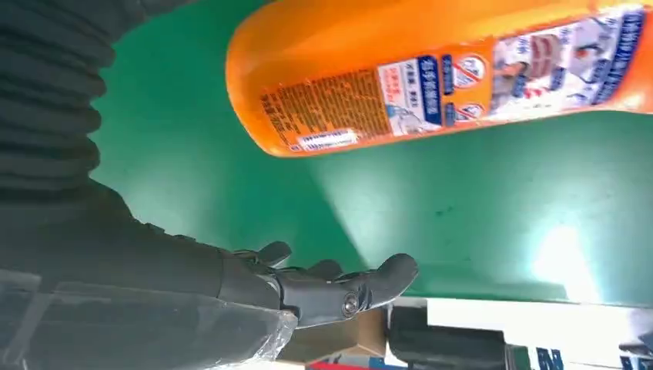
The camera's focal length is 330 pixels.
more distant: the point at (496, 338) or the point at (465, 136) ... The point at (496, 338)
true distance the point at (496, 338) to the point at (465, 136) ... 72 cm
